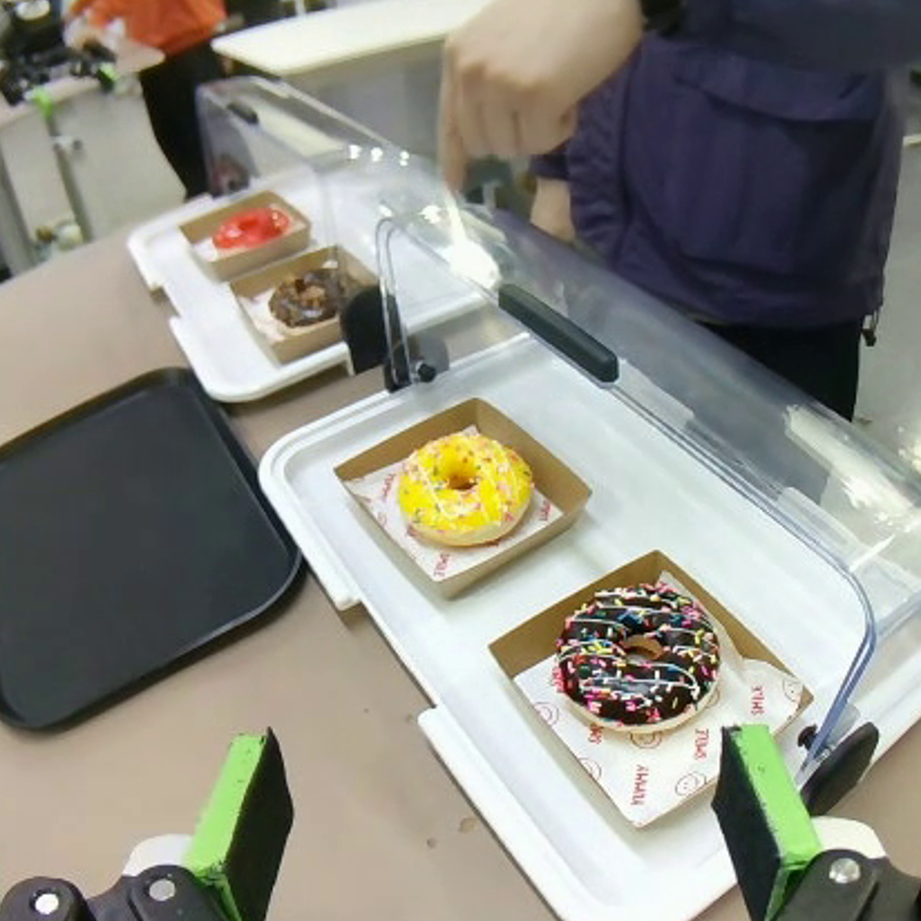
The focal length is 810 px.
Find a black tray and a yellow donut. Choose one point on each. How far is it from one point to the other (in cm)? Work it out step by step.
Black tray: at (121, 537), depth ~ 57.2 cm
Yellow donut: at (466, 486), depth ~ 57.8 cm
Gap across the image ~ 28.0 cm
Depth gap = 57.8 - 57.2 = 0.6 cm
Distance = sqrt(gap across the image**2 + depth gap**2) = sqrt(28.0**2 + 0.6**2) = 28.0 cm
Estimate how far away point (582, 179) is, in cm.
84.4
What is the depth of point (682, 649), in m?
0.444
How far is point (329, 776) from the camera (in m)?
0.438
